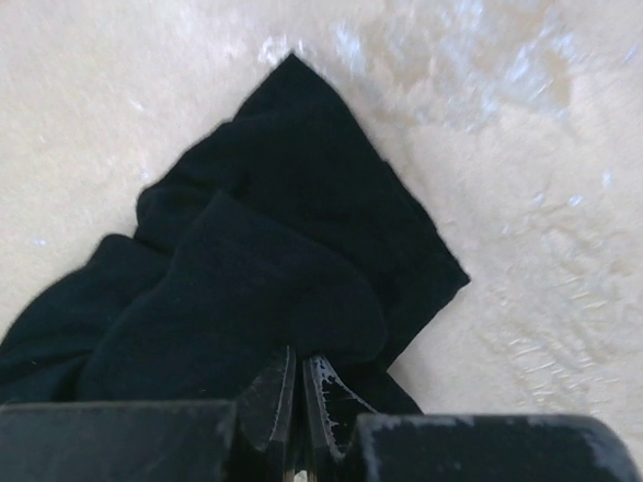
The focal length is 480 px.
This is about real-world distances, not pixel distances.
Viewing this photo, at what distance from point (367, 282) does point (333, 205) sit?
32mm

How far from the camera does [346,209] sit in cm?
18.5

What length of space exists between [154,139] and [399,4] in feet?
0.354

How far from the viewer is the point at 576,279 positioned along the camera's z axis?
190 mm

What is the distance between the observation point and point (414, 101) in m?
0.181

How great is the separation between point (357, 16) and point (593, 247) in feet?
0.415

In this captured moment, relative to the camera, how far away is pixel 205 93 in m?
0.186

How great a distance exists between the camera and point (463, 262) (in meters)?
0.192

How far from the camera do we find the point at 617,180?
7.14 inches

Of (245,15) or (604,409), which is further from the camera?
(604,409)

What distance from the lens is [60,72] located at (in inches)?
7.42

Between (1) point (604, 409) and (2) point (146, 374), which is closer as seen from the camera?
(2) point (146, 374)

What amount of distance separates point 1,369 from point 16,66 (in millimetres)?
123

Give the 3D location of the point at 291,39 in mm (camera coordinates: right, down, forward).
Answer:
(-11, -76, 180)

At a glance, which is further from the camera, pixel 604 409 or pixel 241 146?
pixel 604 409

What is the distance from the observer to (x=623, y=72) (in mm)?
174

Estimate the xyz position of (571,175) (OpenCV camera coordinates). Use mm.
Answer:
(95, -25, 182)

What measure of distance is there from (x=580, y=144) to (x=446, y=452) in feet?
0.588

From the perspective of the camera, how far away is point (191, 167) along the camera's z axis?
0.184m

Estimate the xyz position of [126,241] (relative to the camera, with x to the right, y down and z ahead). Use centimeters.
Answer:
(-7.9, 0.0, 19.0)

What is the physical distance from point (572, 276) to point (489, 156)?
59mm
